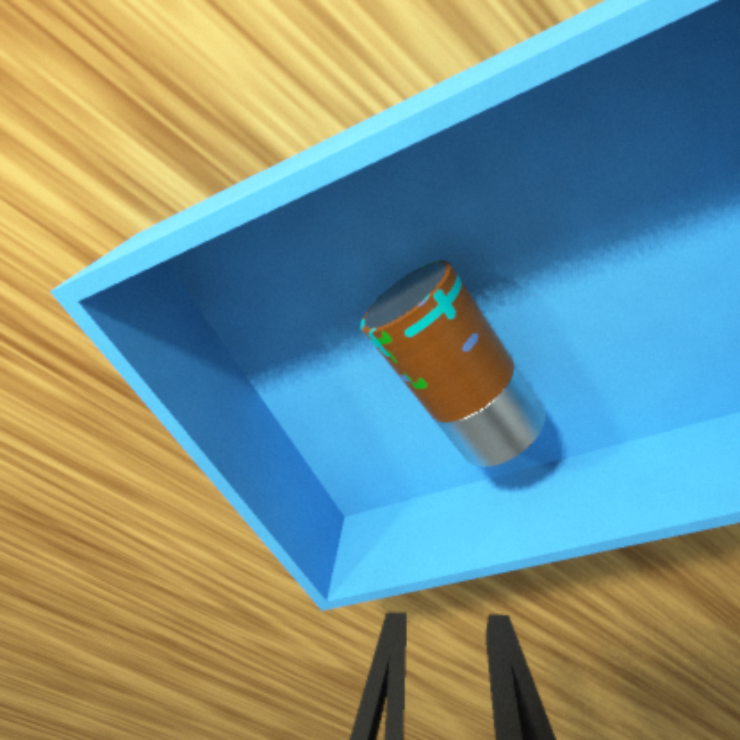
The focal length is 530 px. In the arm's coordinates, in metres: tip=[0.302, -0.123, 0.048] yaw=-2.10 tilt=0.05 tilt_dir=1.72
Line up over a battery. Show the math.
Battery: pixel (455, 364)
Going straight down, the gripper lands at: (447, 409)
Error right in the image ≈ 0.002 m
Error up in the image ≈ 0.016 m
Image right, in the arm's axes = (cos(yaw), sin(yaw)) = (cos(-2.10), sin(-2.10)) = (-0.505, -0.863)
Image up, in the arm's axes = (-sin(yaw), cos(yaw)) = (0.863, -0.505)
Move = error right × image right + error up × image up = 0.002 × (-0.505, -0.863) + 0.016 × (0.863, -0.505) = (0.013, -0.010) m
Goal = tip + move = (0.302, -0.123) + (0.013, -0.010) = (0.315, -0.133) m
Length of the move = √(0.013² + (-0.010)²) = 0.016 m
Lined up already (within 0.02 m)? 0.016 < 0.02, so yes
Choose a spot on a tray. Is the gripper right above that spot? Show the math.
Tray: pixel (598, 257)
Going straight down, the gripper lands at: (447, 409)
Error right in the image ≈ 0.046 m
Error up in the image ≈ 0.037 m
Image right, in the arm's axes = (cos(yaw), sin(yaw)) = (cos(-2.10), sin(-2.10)) = (-0.505, -0.863)
Image up, in the arm's axes = (-sin(yaw), cos(yaw)) = (0.863, -0.505)
Move = error right × image right + error up × image up = 0.046 × (-0.505, -0.863) + 0.037 × (0.863, -0.505) = (0.009, -0.058) m
Goal = tip + move = (0.302, -0.123) + (0.009, -0.058) = (0.311, -0.181) m
Length of the move = √(0.009² + (-0.058)²) = 0.059 m
Lined up (within 0.02 m)? 0.059 ≥ 0.02, so no
